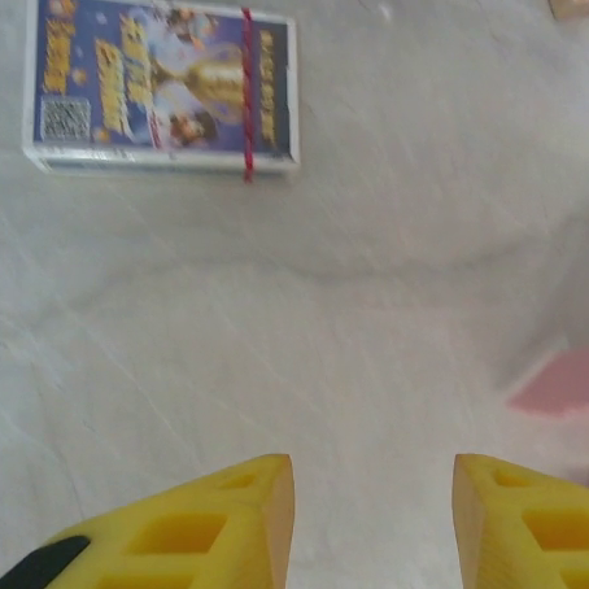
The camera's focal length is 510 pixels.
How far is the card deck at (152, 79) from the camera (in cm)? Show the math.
Actual span ≈ 8.8 cm
Opposite edges: (24, 78), (295, 82)
Apparent span = √((295 - 24)² + (82 - 78)²) = 271 px
Distance = focal length · actual span / apparent span = 510 · 8.8 / 271 = 16.6 cm
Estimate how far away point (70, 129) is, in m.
0.16
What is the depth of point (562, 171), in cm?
23.6
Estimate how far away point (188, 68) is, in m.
0.18
